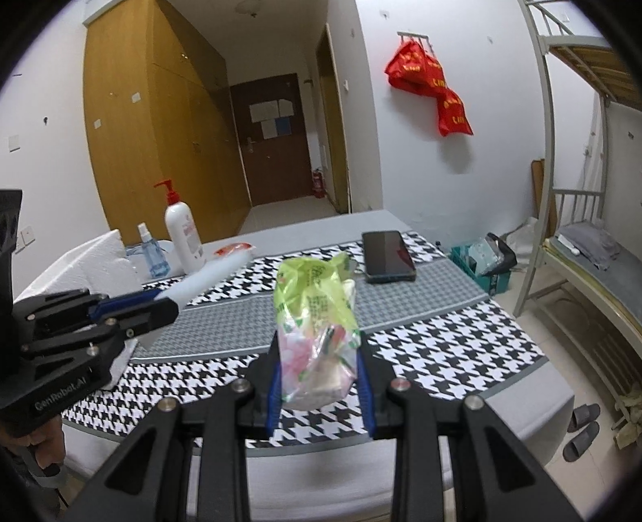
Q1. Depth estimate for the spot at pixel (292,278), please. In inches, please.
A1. 4.7in.

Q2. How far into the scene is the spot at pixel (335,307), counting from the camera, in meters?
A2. 0.115m.

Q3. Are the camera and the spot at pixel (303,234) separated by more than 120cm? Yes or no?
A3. No.

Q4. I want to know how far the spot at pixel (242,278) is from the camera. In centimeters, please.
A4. 42.6cm.

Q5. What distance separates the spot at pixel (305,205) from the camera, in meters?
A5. 3.473m.

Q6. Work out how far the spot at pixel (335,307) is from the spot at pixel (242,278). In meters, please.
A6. 0.344m.

